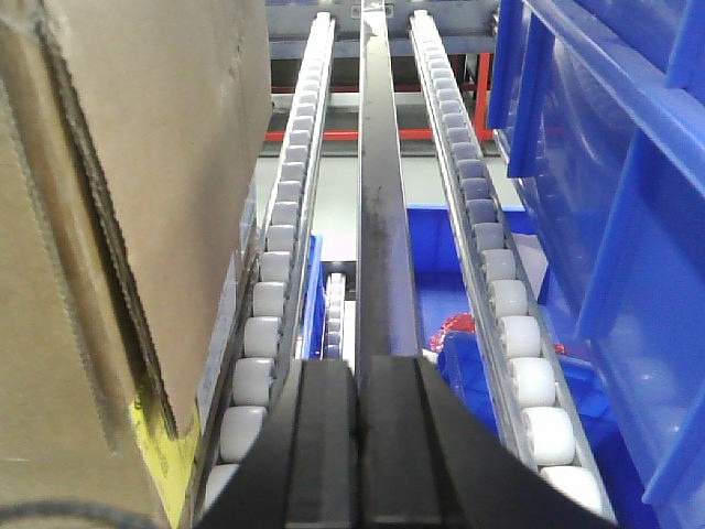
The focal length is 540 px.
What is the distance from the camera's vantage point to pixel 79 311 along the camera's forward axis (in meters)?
0.155

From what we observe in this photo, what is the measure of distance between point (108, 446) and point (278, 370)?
17.6 cm

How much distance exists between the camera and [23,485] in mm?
195

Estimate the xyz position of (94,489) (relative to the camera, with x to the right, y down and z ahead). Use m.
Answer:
(-0.093, 0.088, 0.197)

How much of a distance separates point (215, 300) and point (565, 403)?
0.706 ft

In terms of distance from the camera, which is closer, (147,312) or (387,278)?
(147,312)

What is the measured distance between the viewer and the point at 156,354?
188mm

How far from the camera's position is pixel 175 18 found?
0.217 m

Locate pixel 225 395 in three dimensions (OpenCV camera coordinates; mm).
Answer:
(-77, 92, 334)

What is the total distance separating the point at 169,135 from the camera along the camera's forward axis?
20.5 centimetres

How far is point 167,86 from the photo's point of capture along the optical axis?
8.10 inches

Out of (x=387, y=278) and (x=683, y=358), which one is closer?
(x=683, y=358)

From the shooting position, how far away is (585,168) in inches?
13.58

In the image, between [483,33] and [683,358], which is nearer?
[683,358]

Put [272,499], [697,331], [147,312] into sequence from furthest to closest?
[697,331], [147,312], [272,499]

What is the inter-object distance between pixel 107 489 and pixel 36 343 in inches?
3.03

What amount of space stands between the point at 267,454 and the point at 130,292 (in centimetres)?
10.6

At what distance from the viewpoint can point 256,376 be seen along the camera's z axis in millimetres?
343

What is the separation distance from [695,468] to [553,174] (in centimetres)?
23.1

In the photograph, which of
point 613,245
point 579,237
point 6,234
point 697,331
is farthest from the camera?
point 579,237

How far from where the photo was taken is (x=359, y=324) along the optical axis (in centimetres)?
32.6

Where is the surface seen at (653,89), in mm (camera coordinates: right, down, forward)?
(127, -66, 228)

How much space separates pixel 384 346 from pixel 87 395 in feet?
0.566
